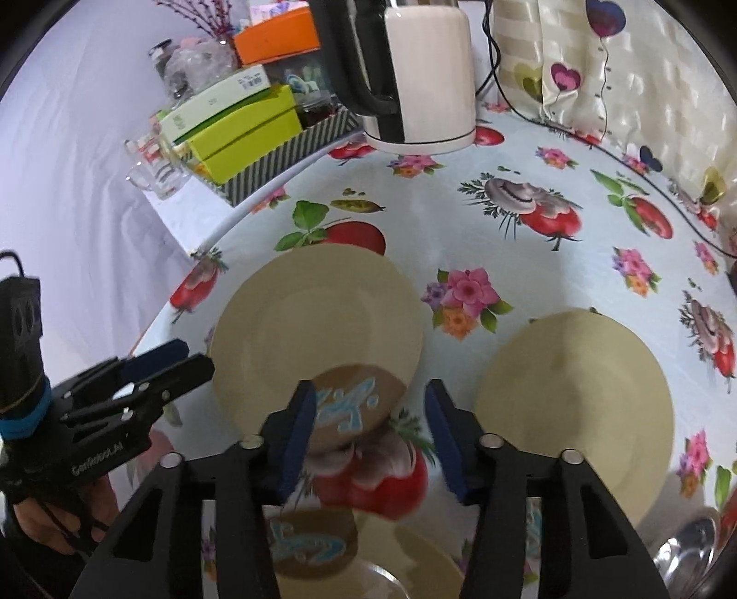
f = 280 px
distance camera to the table seen at (529, 152) (centimetres): 26.0
the brown coaster seen at (359, 401) depth value (centimetres): 15.0
the brown coaster seen at (359, 401) to the table seen at (529, 152) dist (centimetres): 33.3
